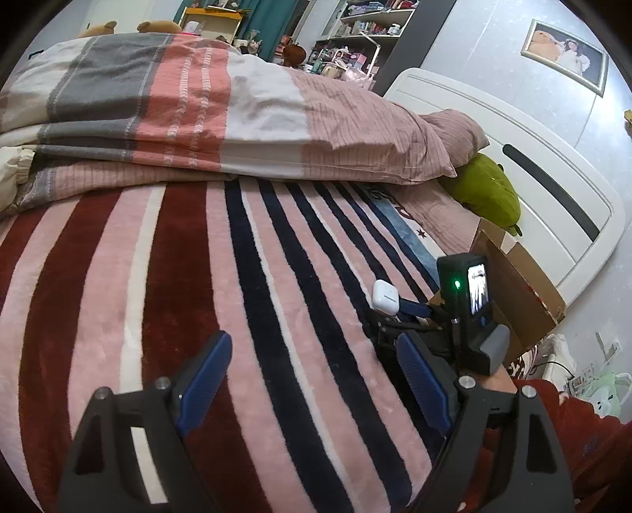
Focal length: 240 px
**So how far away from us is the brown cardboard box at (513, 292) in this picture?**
20.6 cm.

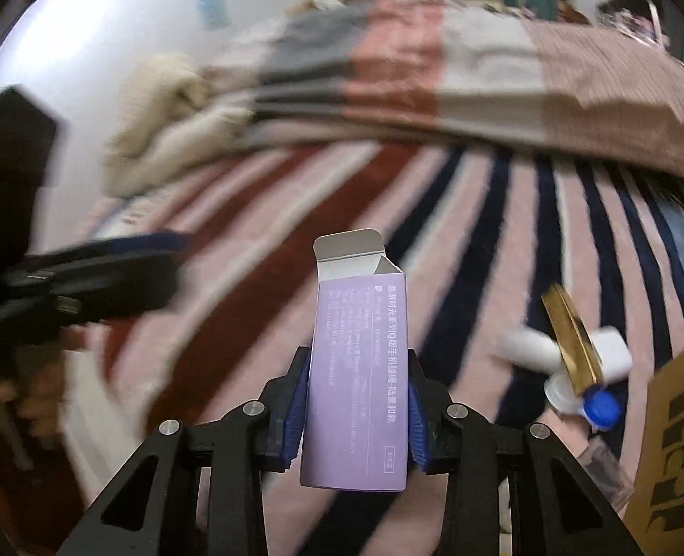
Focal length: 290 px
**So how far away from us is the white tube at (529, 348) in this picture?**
15.3 cm.

